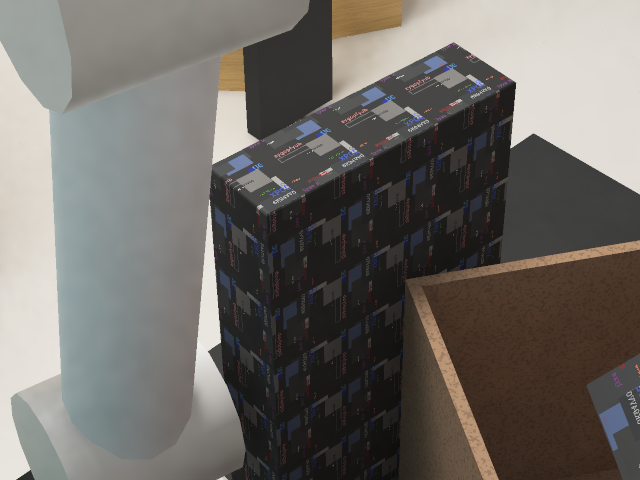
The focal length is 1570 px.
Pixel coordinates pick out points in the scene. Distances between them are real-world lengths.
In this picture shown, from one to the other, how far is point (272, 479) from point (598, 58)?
66.57 inches

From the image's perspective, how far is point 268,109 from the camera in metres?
2.408

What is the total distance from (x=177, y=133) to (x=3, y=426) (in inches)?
53.89

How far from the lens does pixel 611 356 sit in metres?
1.049

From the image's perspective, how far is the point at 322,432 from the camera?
1.037 m

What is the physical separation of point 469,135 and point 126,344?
259 mm

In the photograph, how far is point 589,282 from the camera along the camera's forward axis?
0.996m

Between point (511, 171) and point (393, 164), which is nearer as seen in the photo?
point (393, 164)

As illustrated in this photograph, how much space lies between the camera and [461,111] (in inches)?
37.28

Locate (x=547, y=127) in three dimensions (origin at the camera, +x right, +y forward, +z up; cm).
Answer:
(35.7, 245.8, 17.6)

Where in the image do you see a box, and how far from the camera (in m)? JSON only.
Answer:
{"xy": [350, 257], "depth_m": 0.952}

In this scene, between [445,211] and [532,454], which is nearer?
[445,211]

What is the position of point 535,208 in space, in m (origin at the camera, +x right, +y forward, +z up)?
(0.186, 1.351, 0.027)

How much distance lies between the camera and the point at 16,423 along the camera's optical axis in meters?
1.012

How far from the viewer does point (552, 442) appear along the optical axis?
3.597 ft

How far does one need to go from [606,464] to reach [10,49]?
0.606 m

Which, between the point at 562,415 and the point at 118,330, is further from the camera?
the point at 562,415

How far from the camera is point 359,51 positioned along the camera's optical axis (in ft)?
8.583
